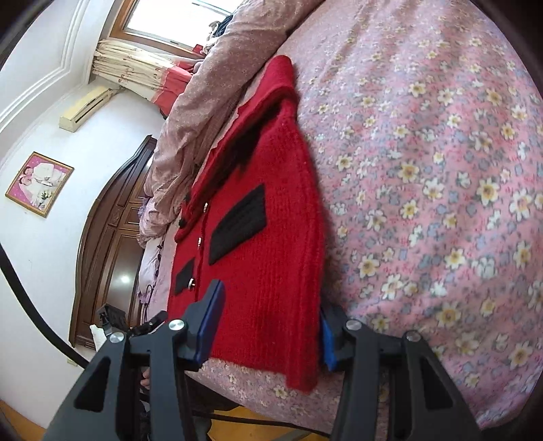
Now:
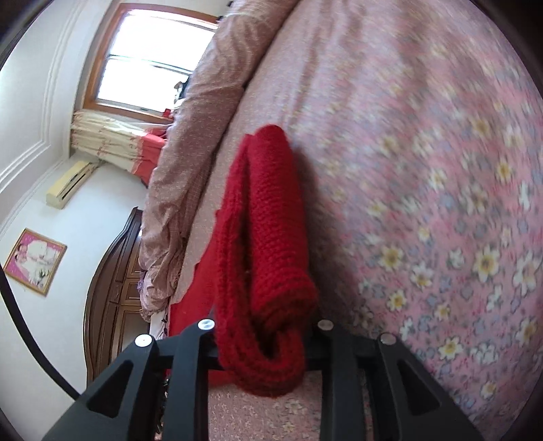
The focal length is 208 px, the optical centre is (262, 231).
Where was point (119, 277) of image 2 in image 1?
[121, 202]
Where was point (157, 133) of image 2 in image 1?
[184, 67]
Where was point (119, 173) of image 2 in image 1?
[138, 101]
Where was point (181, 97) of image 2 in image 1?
[215, 35]
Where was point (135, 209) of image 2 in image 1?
[148, 136]
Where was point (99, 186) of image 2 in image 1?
[115, 112]
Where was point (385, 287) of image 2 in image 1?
[400, 196]
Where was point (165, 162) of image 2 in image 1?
[193, 88]
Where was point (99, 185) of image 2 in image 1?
[116, 111]
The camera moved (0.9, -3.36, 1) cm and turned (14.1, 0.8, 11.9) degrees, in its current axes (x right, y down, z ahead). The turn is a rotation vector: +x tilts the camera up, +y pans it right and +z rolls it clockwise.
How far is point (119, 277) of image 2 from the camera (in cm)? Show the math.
Same point in image 1: (121, 202)
Lens distortion: too large to triangulate
Estimated depth ≈ 143.9 cm
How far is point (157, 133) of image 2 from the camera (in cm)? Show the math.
Same point in image 1: (184, 67)
Lens distortion: too large to triangulate
Estimated depth ≈ 215.4 cm
